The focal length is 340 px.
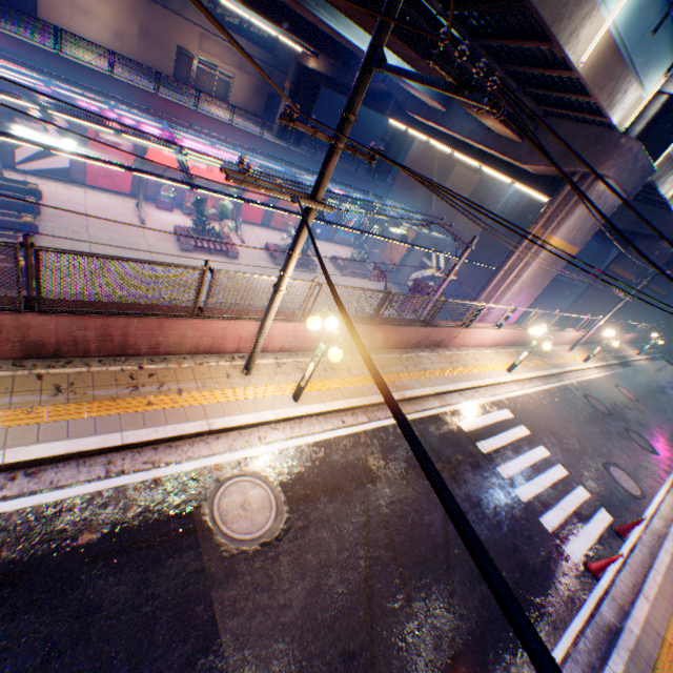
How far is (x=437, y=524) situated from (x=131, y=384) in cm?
673

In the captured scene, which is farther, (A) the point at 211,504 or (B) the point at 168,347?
(B) the point at 168,347

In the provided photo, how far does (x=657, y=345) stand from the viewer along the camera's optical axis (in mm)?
36438

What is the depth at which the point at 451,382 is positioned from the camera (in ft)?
38.0

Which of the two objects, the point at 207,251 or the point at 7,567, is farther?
the point at 207,251

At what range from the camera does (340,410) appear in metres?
8.30

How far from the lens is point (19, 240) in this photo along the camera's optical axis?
14969 millimetres

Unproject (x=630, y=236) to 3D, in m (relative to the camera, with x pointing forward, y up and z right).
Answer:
(24.55, 7.33, 21.44)

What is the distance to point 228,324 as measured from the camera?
7.36 m

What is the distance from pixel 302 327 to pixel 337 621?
579 cm

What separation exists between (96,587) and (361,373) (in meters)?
6.94

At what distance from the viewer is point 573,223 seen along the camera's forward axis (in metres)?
15.0

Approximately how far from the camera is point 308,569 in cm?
534

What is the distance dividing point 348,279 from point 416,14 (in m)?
21.3

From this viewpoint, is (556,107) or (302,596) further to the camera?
(556,107)

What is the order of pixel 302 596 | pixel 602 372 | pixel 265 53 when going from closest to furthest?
pixel 302 596 → pixel 602 372 → pixel 265 53

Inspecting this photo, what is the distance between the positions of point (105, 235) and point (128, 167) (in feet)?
31.9

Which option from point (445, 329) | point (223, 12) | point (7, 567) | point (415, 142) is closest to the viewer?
point (7, 567)

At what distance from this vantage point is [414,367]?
37.0ft

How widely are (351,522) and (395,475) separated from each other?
1714 mm

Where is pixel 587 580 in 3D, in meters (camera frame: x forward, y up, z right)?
(7.60, -5.52, 5.67)

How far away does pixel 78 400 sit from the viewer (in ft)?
18.5

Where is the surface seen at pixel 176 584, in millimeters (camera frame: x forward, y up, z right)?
(4516, -3323, -2152)
